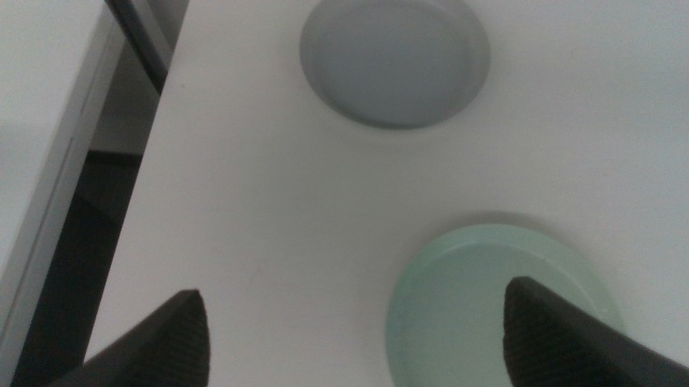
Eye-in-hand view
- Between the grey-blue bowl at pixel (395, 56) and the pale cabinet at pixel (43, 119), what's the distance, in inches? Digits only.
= 13.6
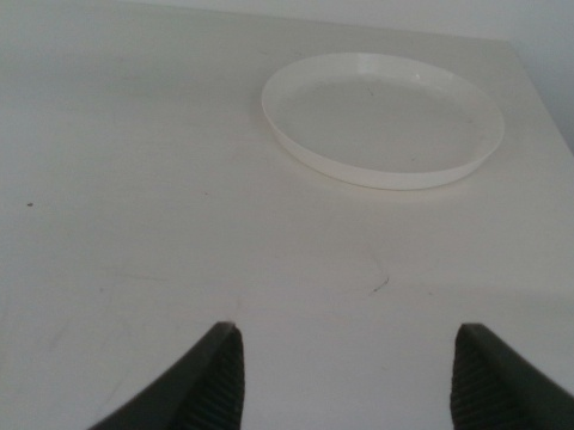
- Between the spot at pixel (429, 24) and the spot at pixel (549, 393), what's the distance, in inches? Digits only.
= 22.4
